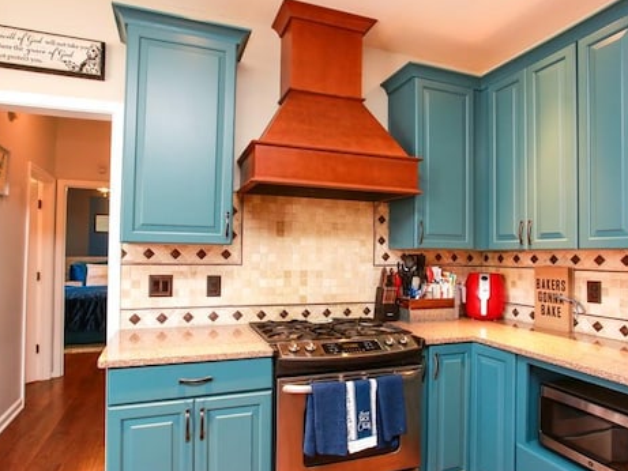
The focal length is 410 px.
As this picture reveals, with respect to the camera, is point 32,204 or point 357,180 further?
point 32,204

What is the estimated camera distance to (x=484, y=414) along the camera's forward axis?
2.10m

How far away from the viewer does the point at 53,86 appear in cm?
210

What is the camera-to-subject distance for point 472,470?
215 cm

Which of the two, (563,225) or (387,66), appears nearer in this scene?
(563,225)

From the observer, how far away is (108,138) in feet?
14.8

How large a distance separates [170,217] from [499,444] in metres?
1.98

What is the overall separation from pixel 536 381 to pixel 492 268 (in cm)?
113

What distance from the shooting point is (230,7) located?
2343 millimetres

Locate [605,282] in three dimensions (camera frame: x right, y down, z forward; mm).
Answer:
(1563, 255, 2184)

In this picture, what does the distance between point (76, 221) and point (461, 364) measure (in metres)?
6.62

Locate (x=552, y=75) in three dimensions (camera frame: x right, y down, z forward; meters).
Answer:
(1.26, -0.84, 2.19)

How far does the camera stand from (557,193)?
2.15 m

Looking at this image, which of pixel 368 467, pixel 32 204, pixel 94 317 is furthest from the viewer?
pixel 94 317

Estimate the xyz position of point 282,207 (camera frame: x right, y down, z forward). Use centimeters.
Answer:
(-19, -17, 252)

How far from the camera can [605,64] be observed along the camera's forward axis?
1.93 meters

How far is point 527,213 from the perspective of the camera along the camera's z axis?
2.32 m

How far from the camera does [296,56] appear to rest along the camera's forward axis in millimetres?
2227

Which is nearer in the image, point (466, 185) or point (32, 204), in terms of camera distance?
point (466, 185)

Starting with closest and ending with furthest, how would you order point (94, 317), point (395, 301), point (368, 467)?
point (368, 467), point (395, 301), point (94, 317)

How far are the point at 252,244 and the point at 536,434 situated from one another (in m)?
1.76

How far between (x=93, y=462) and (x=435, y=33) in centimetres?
337

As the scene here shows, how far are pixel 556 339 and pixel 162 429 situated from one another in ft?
6.40
